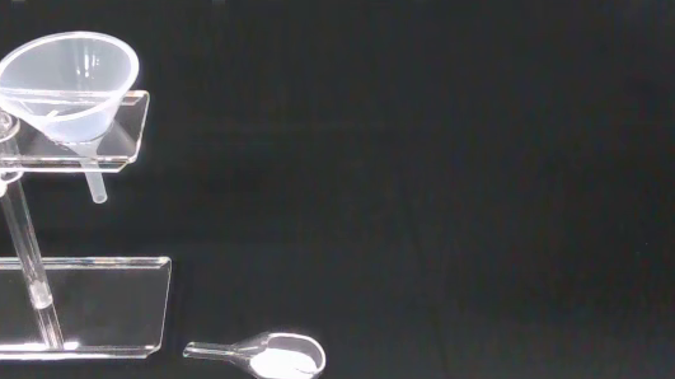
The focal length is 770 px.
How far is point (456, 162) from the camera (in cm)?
77.0
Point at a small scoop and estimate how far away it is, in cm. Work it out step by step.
Position in the image: (271, 356)
Opposite edges: (185, 349), (325, 361)
Span in pixels = sqrt((325 - 185)**2 + (361 - 349)**2) = 141 px
Real span ~ 10.8 cm
Depth = focal length * real span / span in pixels = 770 * 10.8 / 141 = 59.0 cm
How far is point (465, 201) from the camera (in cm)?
72.7
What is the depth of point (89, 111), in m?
0.464
